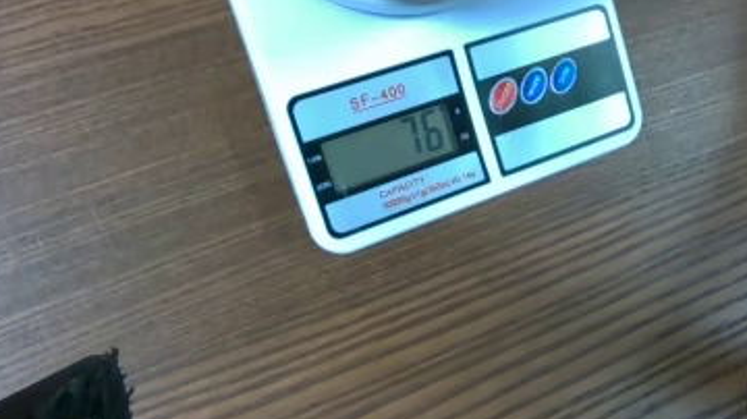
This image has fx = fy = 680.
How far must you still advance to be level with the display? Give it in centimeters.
16.2
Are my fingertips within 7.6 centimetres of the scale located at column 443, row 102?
No
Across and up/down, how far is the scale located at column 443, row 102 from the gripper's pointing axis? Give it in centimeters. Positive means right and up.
-0.5, -2.4
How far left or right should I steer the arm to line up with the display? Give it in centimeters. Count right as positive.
-2.6
